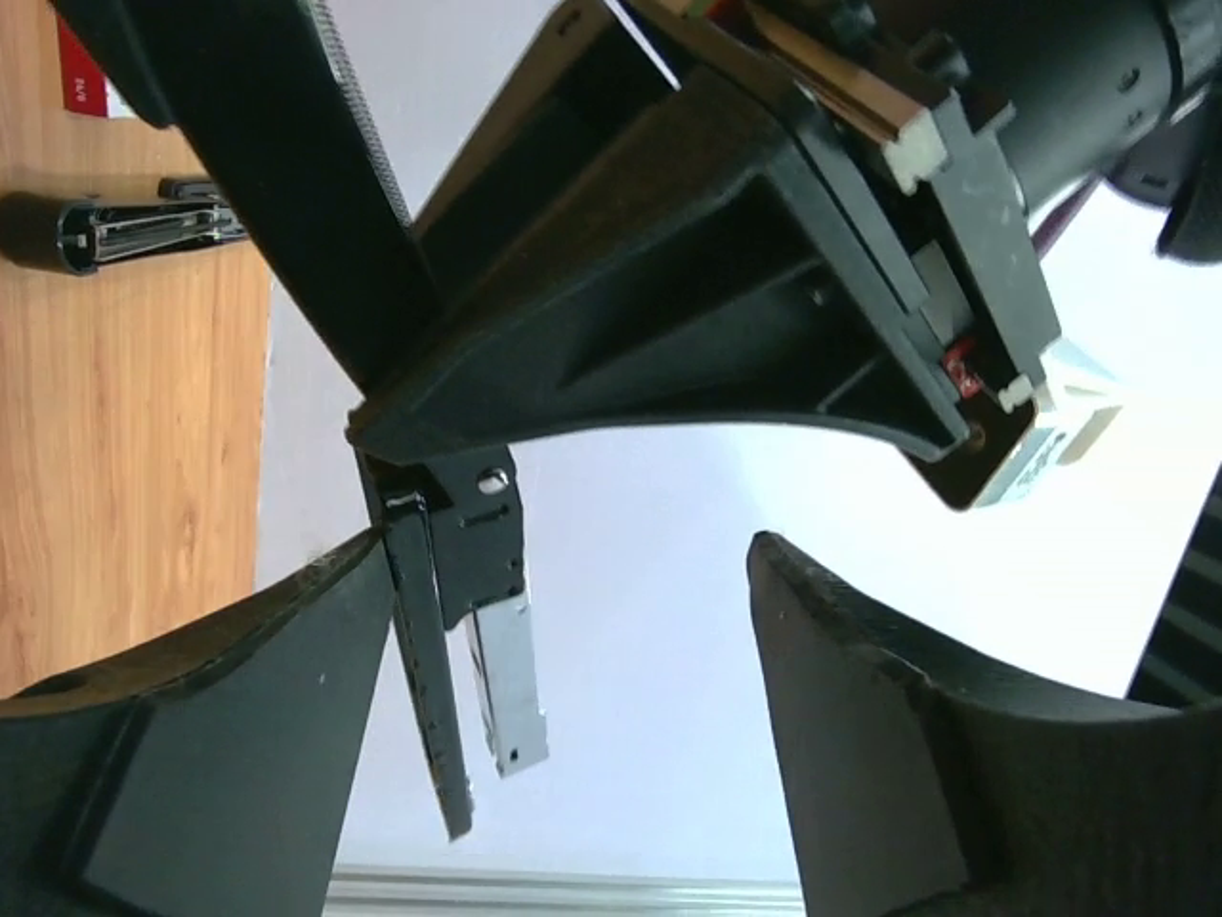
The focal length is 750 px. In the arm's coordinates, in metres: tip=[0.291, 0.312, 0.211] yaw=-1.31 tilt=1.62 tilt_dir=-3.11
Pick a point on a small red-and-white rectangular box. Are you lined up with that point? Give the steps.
Small red-and-white rectangular box: pixel (90, 94)
Where the gripper would land if it went straight down: (423, 539)
Gap right in the picture ≈ -0.091 m
Gap up in the picture ≈ -0.205 m (measured parallel to the ground, though from here the point appears above the landing spot)
Picture right, in the arm's axes = (cos(yaw), sin(yaw)) = (cos(-1.31), sin(-1.31)) = (0.258, -0.966)
Picture up, in the arm's axes = (-sin(yaw), cos(yaw)) = (0.966, 0.258)
Move = gap right × picture right + gap up × picture up = -0.091 × (0.258, -0.966) + (-0.205) × (0.966, 0.258) = (-0.222, 0.035) m
Goal = tip + move = (0.291, 0.312) + (-0.222, 0.035) = (0.069, 0.347) m
Length of the move = √((-0.222)² + 0.035²) = 0.225 m
Lined up (within 0.02 m)? 0.225 ≥ 0.02, so no
